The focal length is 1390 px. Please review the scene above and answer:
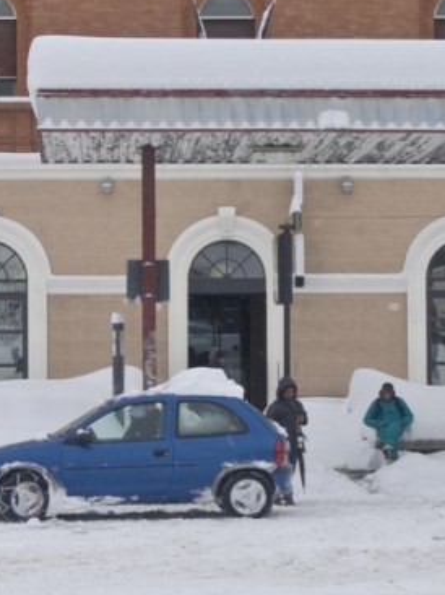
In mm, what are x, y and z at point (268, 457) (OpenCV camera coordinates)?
(482, 1666, 14567)

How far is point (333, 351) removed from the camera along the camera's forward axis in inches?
873

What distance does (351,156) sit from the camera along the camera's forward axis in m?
20.3

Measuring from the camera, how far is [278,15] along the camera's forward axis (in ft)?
74.3

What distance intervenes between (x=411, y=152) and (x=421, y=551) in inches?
344

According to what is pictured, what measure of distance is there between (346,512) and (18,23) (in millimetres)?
11043

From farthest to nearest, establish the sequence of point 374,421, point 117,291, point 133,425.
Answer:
point 117,291
point 374,421
point 133,425

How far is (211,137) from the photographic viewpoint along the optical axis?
706 inches

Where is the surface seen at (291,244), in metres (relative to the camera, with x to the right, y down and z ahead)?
(1.02, -0.78, 20.45)

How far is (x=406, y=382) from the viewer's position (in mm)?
20047

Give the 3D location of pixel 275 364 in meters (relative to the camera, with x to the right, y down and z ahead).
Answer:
(0.83, 1.06, 22.03)

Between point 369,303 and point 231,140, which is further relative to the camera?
point 369,303

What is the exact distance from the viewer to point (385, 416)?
60.2 feet

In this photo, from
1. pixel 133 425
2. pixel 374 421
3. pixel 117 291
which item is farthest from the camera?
pixel 117 291

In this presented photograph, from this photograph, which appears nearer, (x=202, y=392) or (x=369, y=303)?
(x=202, y=392)

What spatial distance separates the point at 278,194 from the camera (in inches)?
868

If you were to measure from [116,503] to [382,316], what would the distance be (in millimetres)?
8739

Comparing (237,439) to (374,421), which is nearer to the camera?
(237,439)

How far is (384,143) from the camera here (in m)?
18.8

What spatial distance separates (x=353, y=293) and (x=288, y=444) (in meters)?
6.53

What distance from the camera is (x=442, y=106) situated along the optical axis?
16647 millimetres

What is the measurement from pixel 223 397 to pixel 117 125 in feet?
11.7

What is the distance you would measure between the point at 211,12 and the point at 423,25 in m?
3.51
